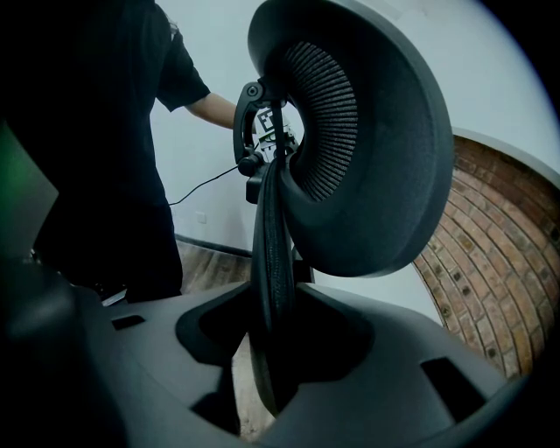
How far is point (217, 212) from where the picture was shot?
940mm

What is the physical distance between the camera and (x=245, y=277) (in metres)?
1.065

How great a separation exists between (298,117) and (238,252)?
1133 mm

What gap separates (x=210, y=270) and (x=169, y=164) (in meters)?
0.902

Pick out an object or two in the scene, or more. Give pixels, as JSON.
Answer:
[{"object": "pale wall", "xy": [219, 53]}]

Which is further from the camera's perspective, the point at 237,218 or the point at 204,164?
the point at 237,218

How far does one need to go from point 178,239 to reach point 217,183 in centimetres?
83.2

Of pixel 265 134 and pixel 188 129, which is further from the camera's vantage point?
pixel 188 129

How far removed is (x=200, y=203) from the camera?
0.907 meters

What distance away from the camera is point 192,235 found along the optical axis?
1.108 metres

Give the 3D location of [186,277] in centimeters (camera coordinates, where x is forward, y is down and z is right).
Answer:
(91.8, 47.1, -77.0)

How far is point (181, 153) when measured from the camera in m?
0.697

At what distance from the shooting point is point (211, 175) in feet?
2.590

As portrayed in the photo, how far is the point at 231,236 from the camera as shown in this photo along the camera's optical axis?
3.533ft

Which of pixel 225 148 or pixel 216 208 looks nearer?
pixel 225 148

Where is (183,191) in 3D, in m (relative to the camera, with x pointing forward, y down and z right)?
(0.857, -0.227, -0.725)

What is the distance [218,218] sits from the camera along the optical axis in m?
0.973

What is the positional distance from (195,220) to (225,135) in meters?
0.714
